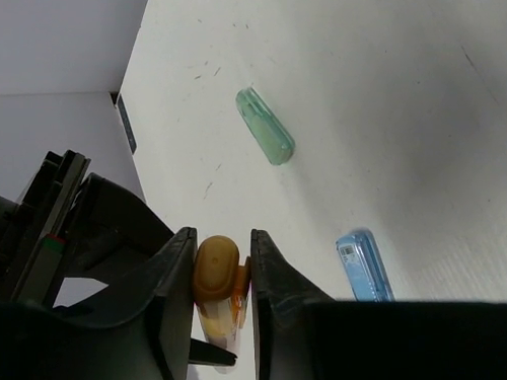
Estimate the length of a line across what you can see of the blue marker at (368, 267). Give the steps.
Physical size ≈ 2.6 cm
Edges: (348, 275), (382, 262)
Size in pixels = √((382 − 348)² + (275 − 262)²) = 36 px
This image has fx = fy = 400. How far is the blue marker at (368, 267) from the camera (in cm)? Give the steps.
Depth = focal length × physical size / size in pixels = 400 × 2.6 / 36 = 28.9 cm
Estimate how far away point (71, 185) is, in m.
0.154
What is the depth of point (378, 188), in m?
0.273
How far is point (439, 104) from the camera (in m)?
0.227
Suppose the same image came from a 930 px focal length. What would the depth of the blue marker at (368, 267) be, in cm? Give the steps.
Depth = focal length × physical size / size in pixels = 930 × 2.6 / 36 = 67.2 cm
